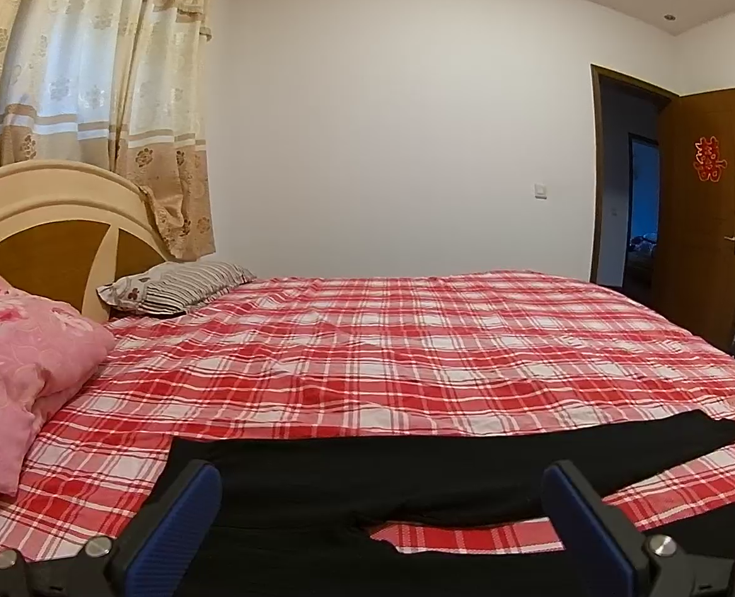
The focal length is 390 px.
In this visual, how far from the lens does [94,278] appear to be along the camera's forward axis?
1041mm

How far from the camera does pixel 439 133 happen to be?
7.366ft

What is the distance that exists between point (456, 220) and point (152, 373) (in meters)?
2.059

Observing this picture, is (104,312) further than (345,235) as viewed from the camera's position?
No

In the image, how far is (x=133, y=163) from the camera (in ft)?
4.385

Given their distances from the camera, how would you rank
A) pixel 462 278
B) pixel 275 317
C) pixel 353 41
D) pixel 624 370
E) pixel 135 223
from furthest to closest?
pixel 353 41 → pixel 462 278 → pixel 135 223 → pixel 275 317 → pixel 624 370

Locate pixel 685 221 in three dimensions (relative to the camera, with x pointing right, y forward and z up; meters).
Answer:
(2.395, 2.169, 0.696)

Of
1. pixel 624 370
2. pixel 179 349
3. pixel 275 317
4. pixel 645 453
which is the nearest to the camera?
pixel 645 453

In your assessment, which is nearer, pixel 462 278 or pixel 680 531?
pixel 680 531

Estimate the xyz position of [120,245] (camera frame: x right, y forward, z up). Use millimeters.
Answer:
(-885, 1182, 222)

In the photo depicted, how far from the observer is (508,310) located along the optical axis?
1104 millimetres

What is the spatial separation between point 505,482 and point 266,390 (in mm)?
412

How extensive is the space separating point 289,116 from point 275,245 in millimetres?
834

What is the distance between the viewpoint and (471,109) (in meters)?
2.206

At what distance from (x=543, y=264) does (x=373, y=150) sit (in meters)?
1.341

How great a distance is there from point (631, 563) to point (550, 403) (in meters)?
0.572

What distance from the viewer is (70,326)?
0.574m

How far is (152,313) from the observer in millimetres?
1091

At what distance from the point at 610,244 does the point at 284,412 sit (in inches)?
175.71

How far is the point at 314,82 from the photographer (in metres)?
2.150

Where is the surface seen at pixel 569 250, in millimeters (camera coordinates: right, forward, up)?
(1385, 2403, 368)

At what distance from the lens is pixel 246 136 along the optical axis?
220.8 centimetres
